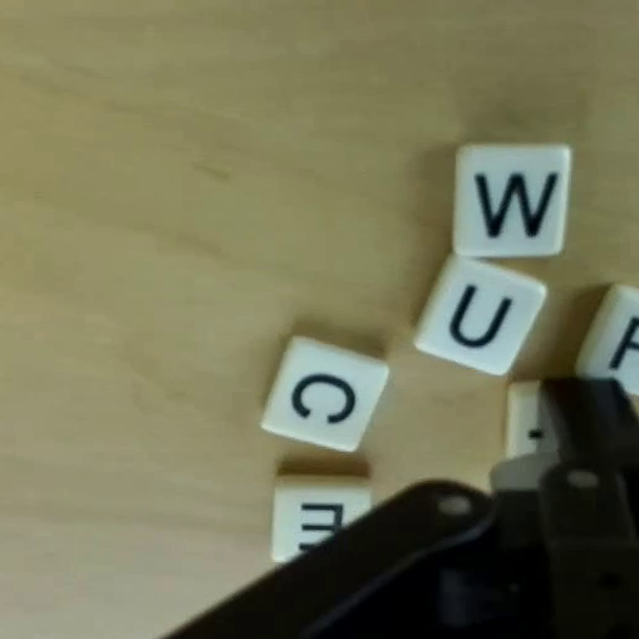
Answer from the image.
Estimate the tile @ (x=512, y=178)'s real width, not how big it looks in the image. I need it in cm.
1.9 centimetres

